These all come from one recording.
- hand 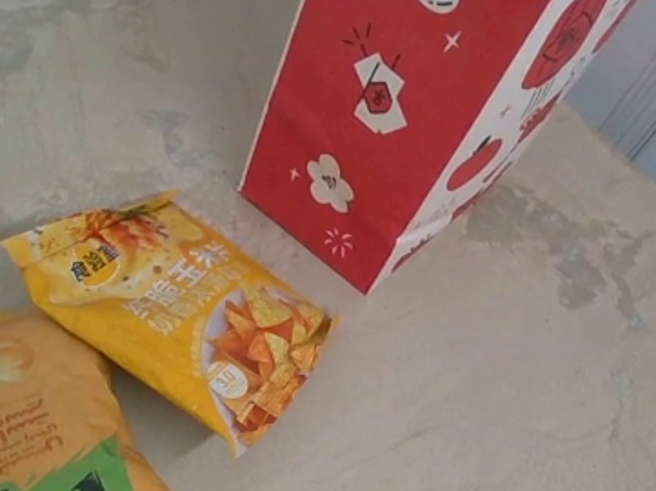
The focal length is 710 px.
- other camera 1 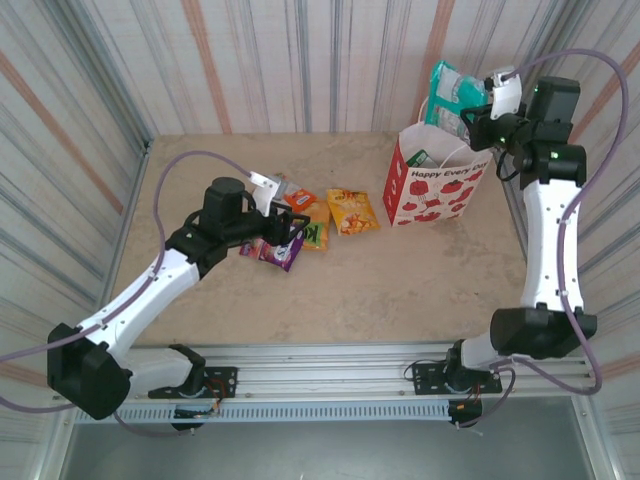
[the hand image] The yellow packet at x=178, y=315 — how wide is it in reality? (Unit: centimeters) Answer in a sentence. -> That'd be about 14.3 cm.
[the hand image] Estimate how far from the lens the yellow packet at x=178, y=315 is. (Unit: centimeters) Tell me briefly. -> Maybe 34.4 cm.
